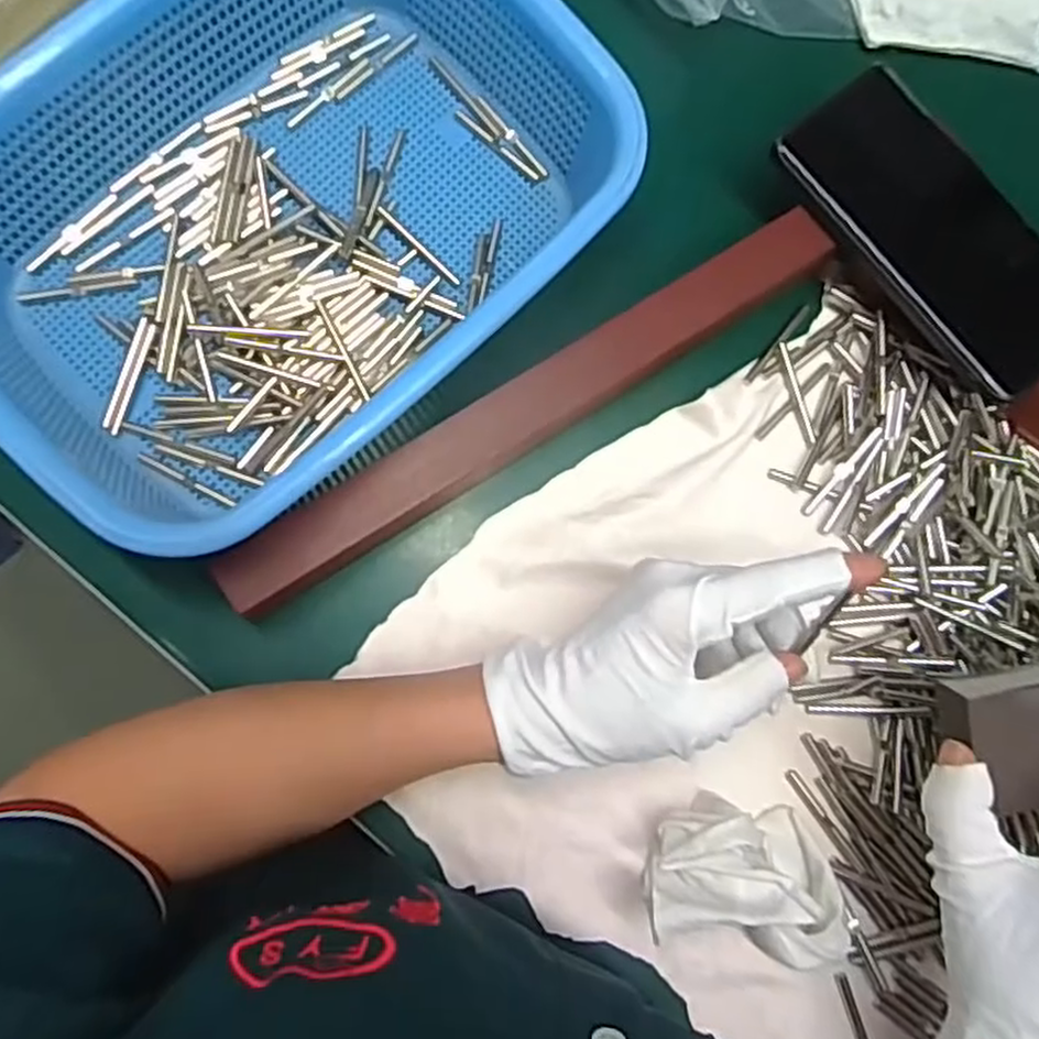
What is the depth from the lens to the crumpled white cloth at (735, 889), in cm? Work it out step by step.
Opposite edges: (644, 889), (840, 889)
Physical span across the line of sight ≈ 8.4 cm
Span in the image = 840 − 644 = 196 px
Focal length ≈ 800 px
Depth = focal length × physical span / span in the image = 800 × 8.4 / 196 = 34.3 cm
